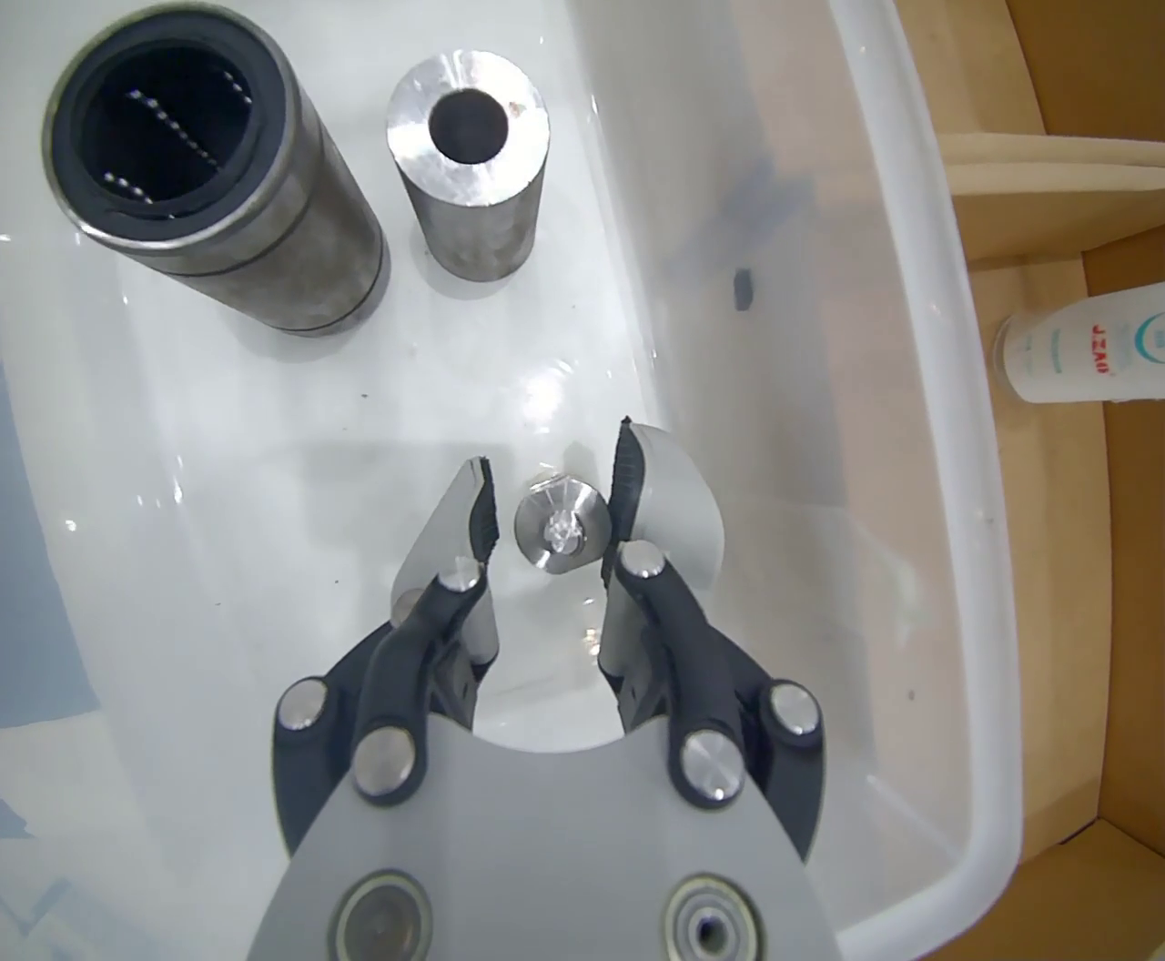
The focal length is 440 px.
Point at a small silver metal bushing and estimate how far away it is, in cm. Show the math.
Pixel: (467, 118)
Edge pixels: (407, 190), (549, 135)
Apparent size = √((549 − 407)² + (190 − 135)²) = 152 px
Physical size ≈ 3.6 cm
Distance from the camera = focal length × physical size ÷ apparent size = 440 × 3.6 ÷ 152 = 10.4 cm
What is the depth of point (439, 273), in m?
0.15
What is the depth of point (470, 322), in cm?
15.2
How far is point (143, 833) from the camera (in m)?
0.14
